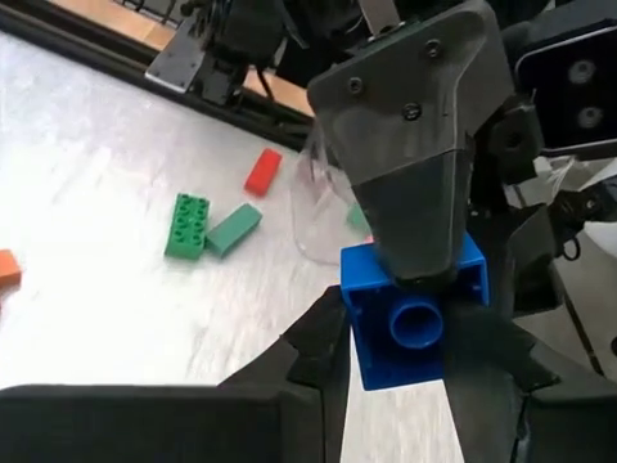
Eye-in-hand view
Out of the point at (561, 322) and the block seen at (414, 320), which is closer in?
Answer: The block seen at (414, 320) is the nearer one.
farther from camera: the point at (496, 444) than the point at (395, 161)? (yes/no)
Answer: no
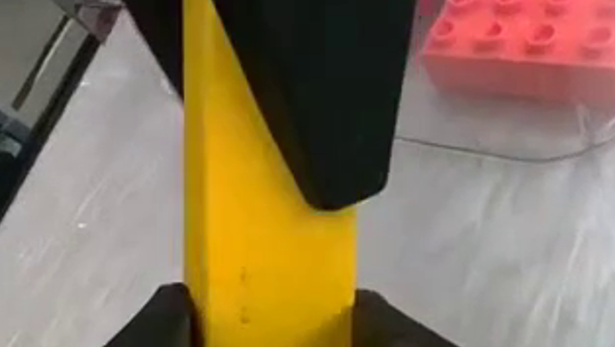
Out of the point at (32, 91) and the point at (304, 234), which is closer in?
Answer: The point at (304, 234) is the nearer one.
farther from camera: the point at (382, 247) than the long yellow plastic block seen at (257, 251)? (yes/no)
Answer: yes
